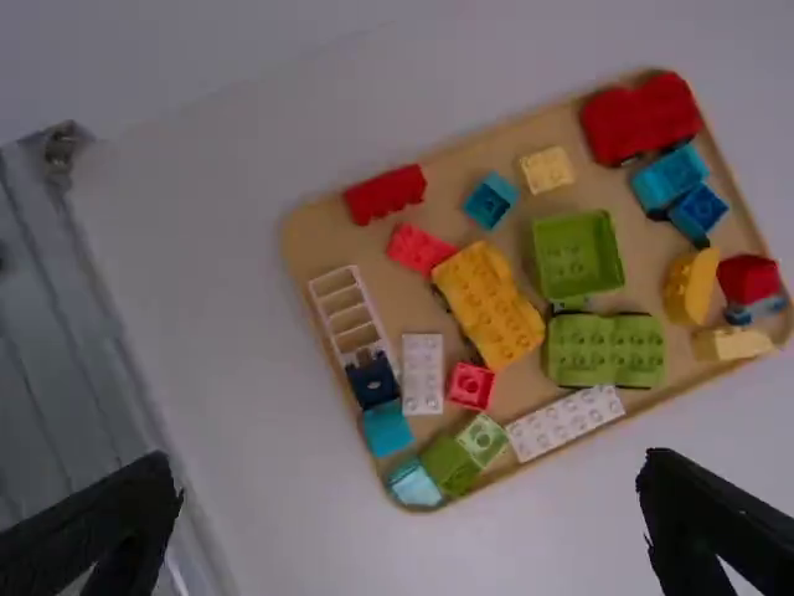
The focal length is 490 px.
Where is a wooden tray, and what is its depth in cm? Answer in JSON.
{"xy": [325, 240], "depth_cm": 40.2}
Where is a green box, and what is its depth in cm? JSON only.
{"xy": [577, 255], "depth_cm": 39.0}
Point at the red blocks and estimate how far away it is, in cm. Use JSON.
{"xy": [421, 248], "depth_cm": 39.6}
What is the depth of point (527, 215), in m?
0.412
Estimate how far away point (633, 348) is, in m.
0.387
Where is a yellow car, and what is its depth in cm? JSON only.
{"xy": [490, 304], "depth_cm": 38.2}
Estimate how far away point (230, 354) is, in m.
0.394
